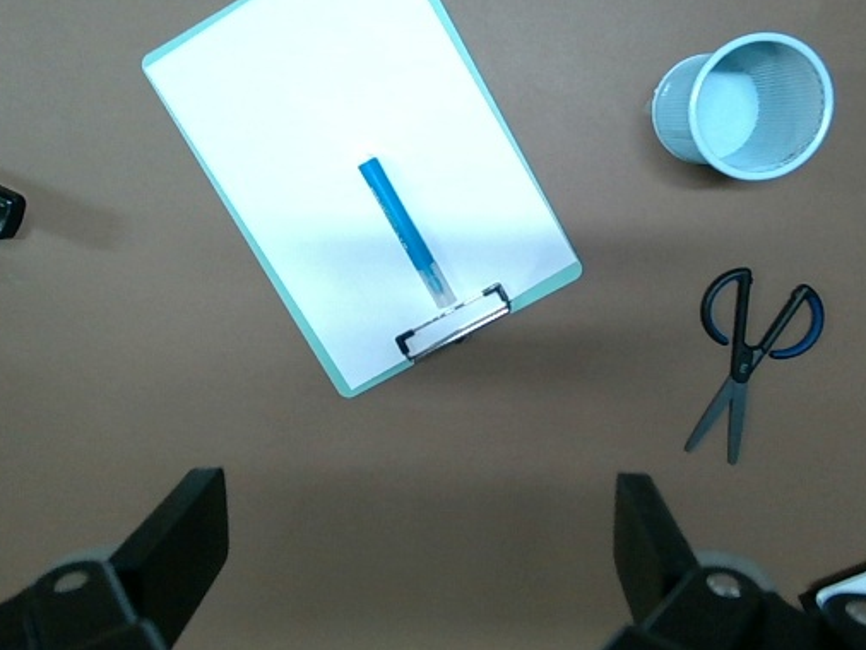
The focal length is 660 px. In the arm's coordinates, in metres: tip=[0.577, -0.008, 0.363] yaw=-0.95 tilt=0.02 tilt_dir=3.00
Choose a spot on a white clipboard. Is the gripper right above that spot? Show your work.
White clipboard: at (339, 65)
Going straight down, the gripper lands at: (461, 264)
Error right in the image: about -0.090 m
Error up in the image: about 0.153 m
Image right, in the arm's axes = (cos(yaw), sin(yaw)) = (cos(-0.95), sin(-0.95)) = (0.582, -0.813)
Image up, in the arm's axes = (-sin(yaw), cos(yaw)) = (0.813, 0.582)
Move = error right * image right + error up * image up = -0.090 * (0.582, -0.813) + 0.153 * (0.813, 0.582) = (0.072, 0.162) m
New position = tip + move = (0.577, -0.008) + (0.072, 0.162) = (0.649, 0.154) m
Distance to move = sqrt(0.072^2 + 0.162^2) = 0.177 m
Lined up (within 0.02 m)? 0.177 >= 0.02, so no
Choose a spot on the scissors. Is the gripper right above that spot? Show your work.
Scissors: at (747, 356)
Going straight down, the gripper lands at: (461, 264)
Error right in the image: about 0.227 m
Error up in the image: about -0.076 m
Image right, in the arm's axes = (cos(yaw), sin(yaw)) = (cos(-0.95), sin(-0.95)) = (0.582, -0.813)
Image up, in the arm's axes = (-sin(yaw), cos(yaw)) = (0.813, 0.582)
Move = error right * image right + error up * image up = 0.227 * (0.582, -0.813) + (-0.076) * (0.813, 0.582) = (0.070, -0.229) m
New position = tip + move = (0.577, -0.008) + (0.070, -0.229) = (0.647, -0.237) m
Distance to move = sqrt(0.070^2 + (-0.229)^2) = 0.239 m
Lined up (within 0.02 m)? 0.239 >= 0.02, so no
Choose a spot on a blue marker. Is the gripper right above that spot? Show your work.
Blue marker: at (373, 173)
Going straight down, the gripper lands at: (461, 264)
Error right in the image: about -0.064 m
Error up in the image: about 0.072 m
Image right, in the arm's axes = (cos(yaw), sin(yaw)) = (cos(-0.95), sin(-0.95)) = (0.582, -0.813)
Image up, in the arm's axes = (-sin(yaw), cos(yaw)) = (0.813, 0.582)
Move = error right * image right + error up * image up = -0.064 * (0.582, -0.813) + 0.072 * (0.813, 0.582) = (0.021, 0.094) m
New position = tip + move = (0.577, -0.008) + (0.021, 0.094) = (0.598, 0.086) m
Distance to move = sqrt(0.021^2 + 0.094^2) = 0.096 m
Lined up (within 0.02 m)? 0.096 >= 0.02, so no
